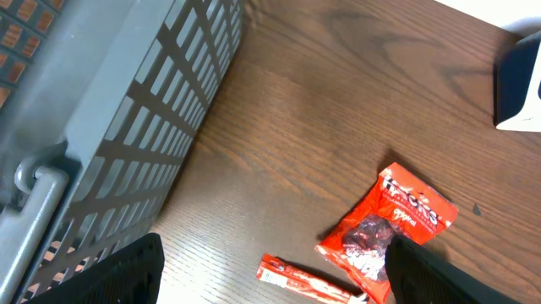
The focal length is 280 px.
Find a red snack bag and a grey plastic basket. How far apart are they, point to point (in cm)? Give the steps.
Red snack bag: pixel (402, 208), depth ≈ 34.8 cm
Grey plastic basket: pixel (104, 110), depth ≈ 11.9 cm
Offset across the image ≈ 25.5 cm
Depth offset = 34.8 - 11.9 = 22.9 cm
Total distance = √(offset across the image² + depth offset²) = √(25.5² + 22.9²) = 34.3 cm
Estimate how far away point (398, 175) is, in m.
0.359
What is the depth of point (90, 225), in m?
0.168
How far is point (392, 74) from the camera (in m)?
0.401
